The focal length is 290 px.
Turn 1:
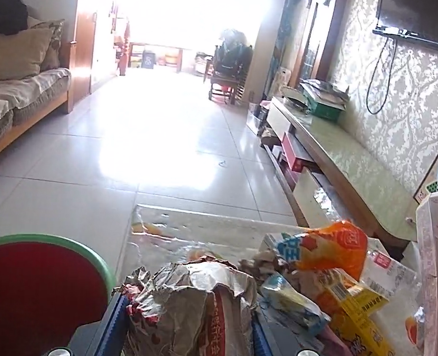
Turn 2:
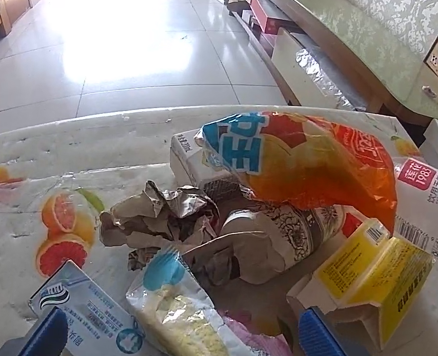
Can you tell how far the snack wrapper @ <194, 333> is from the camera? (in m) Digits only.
0.10

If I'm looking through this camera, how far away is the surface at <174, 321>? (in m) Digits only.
0.11

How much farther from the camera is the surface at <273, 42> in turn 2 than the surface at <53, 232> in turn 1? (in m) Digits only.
0.18

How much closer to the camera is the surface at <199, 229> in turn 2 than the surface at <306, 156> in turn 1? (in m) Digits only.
1.25

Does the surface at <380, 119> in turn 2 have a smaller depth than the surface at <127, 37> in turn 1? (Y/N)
Y

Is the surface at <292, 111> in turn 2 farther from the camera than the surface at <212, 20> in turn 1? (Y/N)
N

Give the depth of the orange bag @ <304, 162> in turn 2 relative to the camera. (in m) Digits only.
0.15

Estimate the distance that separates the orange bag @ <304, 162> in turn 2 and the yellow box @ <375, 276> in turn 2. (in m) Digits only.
0.10

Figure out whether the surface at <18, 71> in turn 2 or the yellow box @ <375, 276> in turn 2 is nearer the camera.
yellow box @ <375, 276> in turn 2

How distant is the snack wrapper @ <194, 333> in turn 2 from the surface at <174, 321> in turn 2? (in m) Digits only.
0.01

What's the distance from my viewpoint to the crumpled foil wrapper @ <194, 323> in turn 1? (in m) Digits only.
0.09

